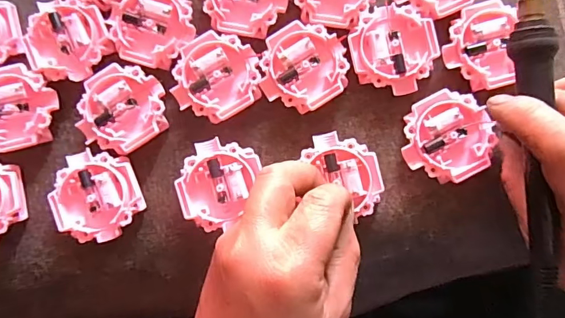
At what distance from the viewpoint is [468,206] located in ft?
0.882

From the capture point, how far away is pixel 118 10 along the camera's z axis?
0.280 meters

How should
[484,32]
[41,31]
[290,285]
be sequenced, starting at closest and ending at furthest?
[290,285]
[484,32]
[41,31]

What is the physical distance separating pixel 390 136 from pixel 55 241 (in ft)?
0.731

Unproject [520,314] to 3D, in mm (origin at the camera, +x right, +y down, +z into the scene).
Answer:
(248, 162, 457)

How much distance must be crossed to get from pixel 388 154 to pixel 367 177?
24 millimetres

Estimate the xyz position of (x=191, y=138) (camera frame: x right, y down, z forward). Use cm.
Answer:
(-5.7, -1.3, 28.3)

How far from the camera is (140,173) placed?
286mm

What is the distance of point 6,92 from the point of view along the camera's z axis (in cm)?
28.2

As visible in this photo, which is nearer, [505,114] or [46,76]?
[505,114]

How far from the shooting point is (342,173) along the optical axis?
26.2cm

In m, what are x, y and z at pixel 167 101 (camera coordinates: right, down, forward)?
(-0.073, -0.037, 0.283)

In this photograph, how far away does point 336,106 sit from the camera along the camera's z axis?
10.95 inches

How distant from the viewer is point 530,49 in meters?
0.209

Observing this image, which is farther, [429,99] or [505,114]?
[429,99]

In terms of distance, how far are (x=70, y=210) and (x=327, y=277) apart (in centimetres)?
16.2

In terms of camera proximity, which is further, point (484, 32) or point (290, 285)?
point (484, 32)

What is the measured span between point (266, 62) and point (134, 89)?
0.273ft

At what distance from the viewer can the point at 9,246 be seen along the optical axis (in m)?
0.289

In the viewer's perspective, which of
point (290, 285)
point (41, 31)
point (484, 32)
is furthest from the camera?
point (41, 31)

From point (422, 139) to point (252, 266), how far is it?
127 mm

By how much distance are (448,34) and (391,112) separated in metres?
0.060

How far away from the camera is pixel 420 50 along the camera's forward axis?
265mm
